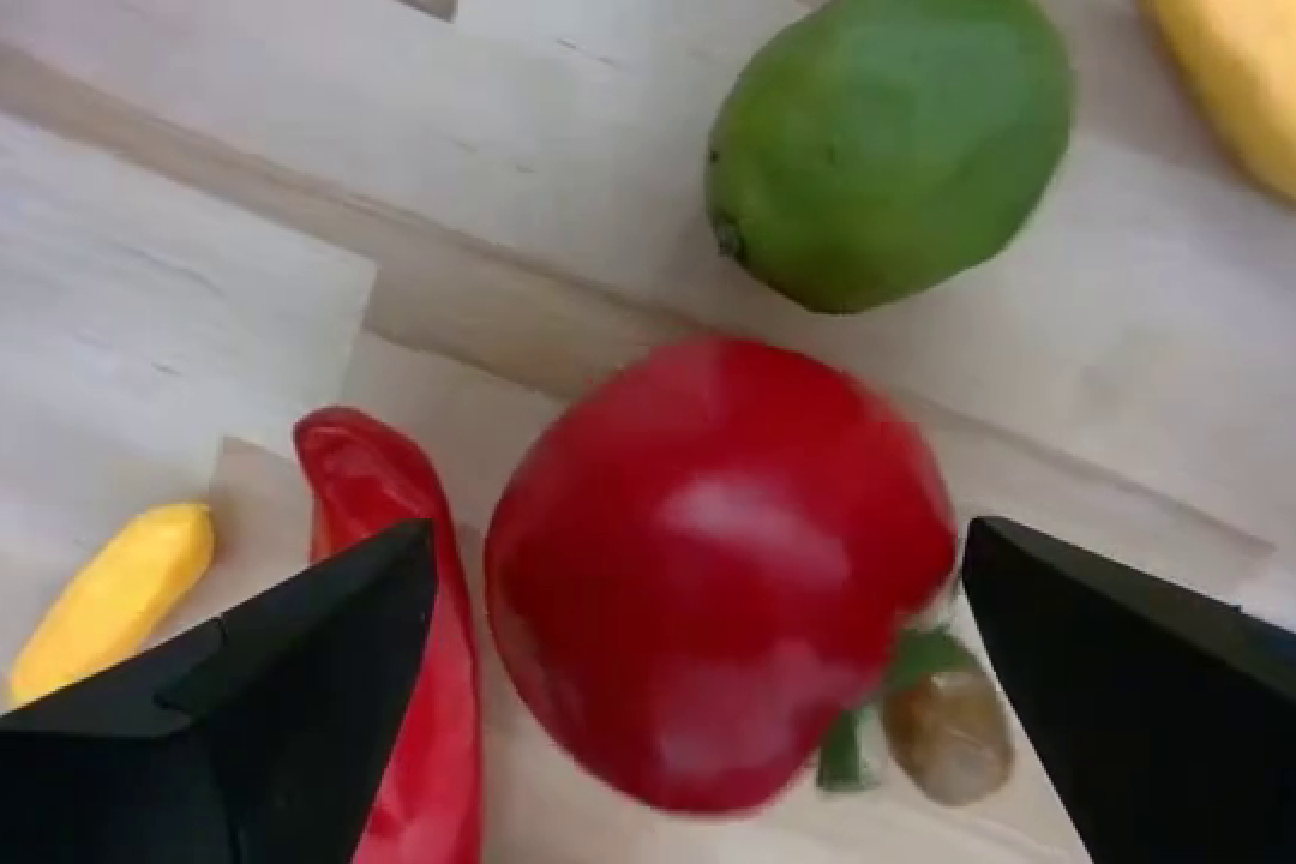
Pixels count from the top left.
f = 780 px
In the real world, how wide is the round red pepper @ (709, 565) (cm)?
Somewhere near 5.3 centimeters.

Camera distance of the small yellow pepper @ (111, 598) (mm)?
Depth: 149 millimeters.

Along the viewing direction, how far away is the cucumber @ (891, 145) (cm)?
10.2 centimeters.

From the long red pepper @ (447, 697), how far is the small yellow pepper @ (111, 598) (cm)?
Straight line: 7.2 centimeters.

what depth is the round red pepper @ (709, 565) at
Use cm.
Estimated at 9.1 centimeters.

